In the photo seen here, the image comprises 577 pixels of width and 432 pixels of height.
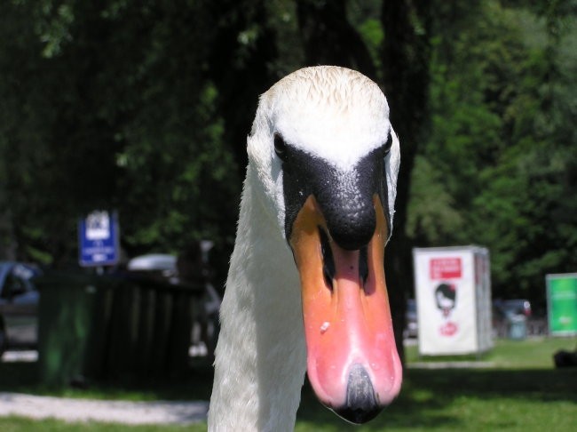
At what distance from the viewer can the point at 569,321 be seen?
29.1m

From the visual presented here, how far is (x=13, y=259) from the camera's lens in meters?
28.7

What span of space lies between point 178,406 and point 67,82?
4.09 m

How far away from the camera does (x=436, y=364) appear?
2020cm

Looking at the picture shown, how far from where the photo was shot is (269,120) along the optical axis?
2340 mm

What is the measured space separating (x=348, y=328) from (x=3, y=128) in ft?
38.1

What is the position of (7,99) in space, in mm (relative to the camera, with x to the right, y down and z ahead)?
(-3237, -1345, 13125)

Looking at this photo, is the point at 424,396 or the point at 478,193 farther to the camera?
the point at 478,193

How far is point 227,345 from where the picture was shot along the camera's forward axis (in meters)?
2.73

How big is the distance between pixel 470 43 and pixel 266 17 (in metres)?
5.36

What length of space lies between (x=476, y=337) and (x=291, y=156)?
19.3 metres

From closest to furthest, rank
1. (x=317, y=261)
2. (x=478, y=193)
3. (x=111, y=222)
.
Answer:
(x=317, y=261) < (x=111, y=222) < (x=478, y=193)

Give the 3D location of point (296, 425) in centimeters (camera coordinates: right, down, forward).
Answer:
(7, 170, 927)

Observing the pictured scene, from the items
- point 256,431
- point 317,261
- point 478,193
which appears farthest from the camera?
point 478,193

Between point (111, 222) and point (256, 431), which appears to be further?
point (111, 222)

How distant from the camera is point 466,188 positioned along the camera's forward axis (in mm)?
39281

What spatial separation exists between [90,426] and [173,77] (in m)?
4.34

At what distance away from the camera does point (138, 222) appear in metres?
16.0

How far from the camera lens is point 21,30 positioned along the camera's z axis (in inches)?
475

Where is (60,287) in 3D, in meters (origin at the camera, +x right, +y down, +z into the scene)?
(-2.54, 0.80, 12.72)

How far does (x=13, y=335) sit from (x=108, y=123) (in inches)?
444

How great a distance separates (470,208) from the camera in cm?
4094

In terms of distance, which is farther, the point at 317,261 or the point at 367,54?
the point at 367,54
